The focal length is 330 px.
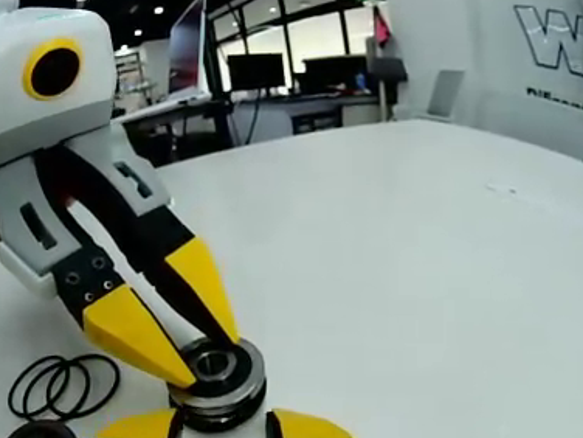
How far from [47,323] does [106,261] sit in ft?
0.398

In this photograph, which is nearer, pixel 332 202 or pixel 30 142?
pixel 30 142

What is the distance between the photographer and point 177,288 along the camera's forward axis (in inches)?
5.01

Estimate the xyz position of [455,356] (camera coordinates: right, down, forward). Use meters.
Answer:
(0.087, 0.066, 0.143)

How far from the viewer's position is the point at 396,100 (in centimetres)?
223.8

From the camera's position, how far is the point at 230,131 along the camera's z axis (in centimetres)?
82.2

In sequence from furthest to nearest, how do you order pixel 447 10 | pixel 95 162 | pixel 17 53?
1. pixel 447 10
2. pixel 95 162
3. pixel 17 53

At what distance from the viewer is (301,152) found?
55.0 cm

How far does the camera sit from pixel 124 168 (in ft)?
0.466

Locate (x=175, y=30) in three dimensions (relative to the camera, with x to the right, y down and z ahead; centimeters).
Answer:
(-28.7, -53.1, 75.8)

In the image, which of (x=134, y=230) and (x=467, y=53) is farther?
(x=467, y=53)

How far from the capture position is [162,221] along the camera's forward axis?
0.434 feet

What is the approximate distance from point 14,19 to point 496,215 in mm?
403

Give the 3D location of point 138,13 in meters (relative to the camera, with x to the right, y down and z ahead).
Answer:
(-1.854, -2.846, 3.433)

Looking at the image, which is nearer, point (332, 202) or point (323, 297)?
point (323, 297)

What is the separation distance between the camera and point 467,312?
0.172 metres

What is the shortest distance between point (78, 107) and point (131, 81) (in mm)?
4660

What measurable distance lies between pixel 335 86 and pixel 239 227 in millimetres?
2374

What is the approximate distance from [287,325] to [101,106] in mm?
150

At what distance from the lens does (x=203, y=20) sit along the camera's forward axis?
1.850ft

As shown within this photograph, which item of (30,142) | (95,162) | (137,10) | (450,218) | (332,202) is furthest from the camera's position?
(137,10)

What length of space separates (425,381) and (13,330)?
0.255 m

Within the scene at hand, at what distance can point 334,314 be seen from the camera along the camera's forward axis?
6.99 inches
